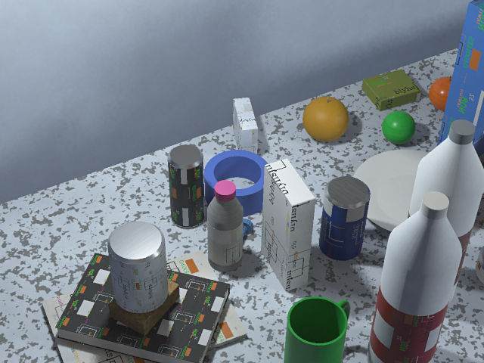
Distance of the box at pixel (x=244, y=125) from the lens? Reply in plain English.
Close to 1.47 m.
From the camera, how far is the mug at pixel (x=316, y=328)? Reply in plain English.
That's 1.21 m.
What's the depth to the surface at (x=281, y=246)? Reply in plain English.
I'd say 1.28 m.
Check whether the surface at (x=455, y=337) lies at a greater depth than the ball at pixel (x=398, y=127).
Nope
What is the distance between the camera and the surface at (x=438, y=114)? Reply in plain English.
The camera is 1.61 m from the surface at (x=438, y=114).
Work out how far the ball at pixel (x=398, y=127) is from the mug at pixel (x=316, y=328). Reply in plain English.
I'd say 0.45 m.
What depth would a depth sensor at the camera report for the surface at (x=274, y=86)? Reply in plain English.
I'd estimate 1.98 m.
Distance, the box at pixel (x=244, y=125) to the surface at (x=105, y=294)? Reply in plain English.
Best guess: 0.38 m.
